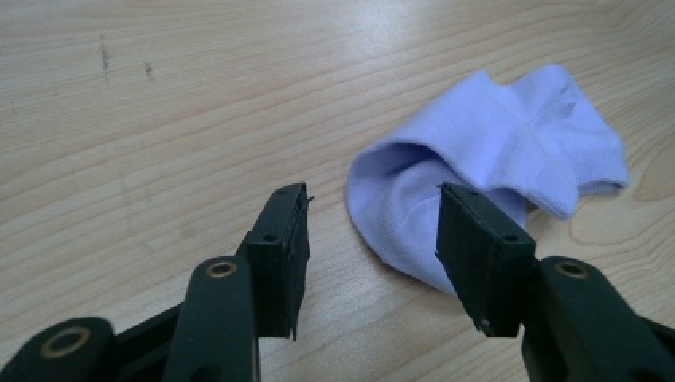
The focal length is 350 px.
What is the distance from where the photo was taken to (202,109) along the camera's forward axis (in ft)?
0.563

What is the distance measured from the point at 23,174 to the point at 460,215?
179 mm

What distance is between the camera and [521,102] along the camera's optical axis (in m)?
0.174

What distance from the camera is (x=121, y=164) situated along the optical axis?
153mm

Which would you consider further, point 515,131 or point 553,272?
point 515,131

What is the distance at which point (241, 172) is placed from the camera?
0.505 feet

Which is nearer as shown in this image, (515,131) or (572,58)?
(515,131)

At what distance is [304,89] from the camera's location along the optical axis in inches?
7.14

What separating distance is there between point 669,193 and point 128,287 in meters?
0.236

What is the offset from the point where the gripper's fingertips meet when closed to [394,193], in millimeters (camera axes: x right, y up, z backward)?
(12, 7, -21)

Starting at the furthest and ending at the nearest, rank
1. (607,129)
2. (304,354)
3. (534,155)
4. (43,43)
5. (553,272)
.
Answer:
(43,43) → (607,129) → (534,155) → (304,354) → (553,272)

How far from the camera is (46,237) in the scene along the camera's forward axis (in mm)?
135

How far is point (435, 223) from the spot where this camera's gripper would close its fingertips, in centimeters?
3.5

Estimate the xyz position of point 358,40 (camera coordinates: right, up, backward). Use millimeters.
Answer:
(13, 89, -204)

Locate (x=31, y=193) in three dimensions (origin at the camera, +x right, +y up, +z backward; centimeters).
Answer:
(-12.9, -0.1, -14.4)

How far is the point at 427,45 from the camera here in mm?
205

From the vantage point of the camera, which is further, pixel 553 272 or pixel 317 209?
pixel 317 209

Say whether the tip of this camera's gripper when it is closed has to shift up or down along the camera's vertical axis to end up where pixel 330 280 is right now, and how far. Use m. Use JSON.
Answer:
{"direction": "down", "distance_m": 0.027}

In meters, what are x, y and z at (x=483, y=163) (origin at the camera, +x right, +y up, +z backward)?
(0.061, 0.012, -0.144)

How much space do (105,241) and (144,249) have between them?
0.63 inches

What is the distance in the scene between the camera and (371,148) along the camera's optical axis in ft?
0.449

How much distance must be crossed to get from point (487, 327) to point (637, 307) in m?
0.102

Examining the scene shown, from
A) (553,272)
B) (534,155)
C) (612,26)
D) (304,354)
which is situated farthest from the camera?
(612,26)

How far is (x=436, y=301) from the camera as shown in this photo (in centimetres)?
12.9

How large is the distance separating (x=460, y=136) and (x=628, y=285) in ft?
0.289

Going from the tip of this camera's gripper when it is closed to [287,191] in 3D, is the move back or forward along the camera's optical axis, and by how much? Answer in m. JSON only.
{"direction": "back", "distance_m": 0.024}

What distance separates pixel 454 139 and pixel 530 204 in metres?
0.048
